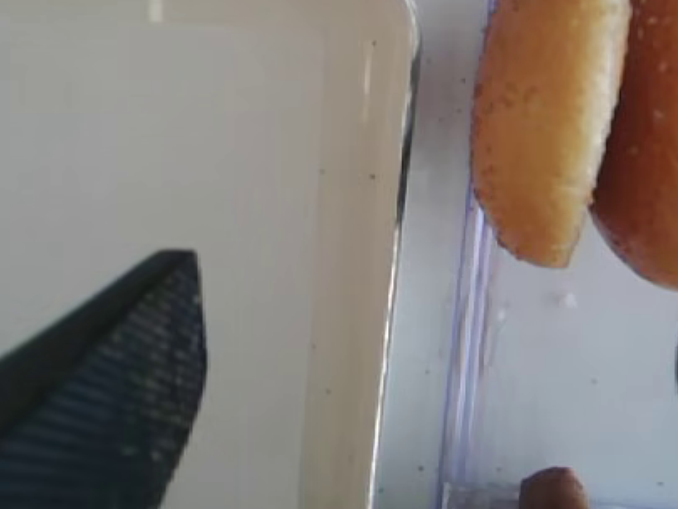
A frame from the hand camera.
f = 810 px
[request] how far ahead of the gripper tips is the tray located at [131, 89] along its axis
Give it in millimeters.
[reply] 148
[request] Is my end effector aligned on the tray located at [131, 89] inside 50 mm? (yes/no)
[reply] No
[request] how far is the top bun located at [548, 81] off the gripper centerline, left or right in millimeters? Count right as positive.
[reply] 23
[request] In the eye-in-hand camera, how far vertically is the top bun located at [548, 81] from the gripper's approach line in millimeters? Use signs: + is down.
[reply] -16
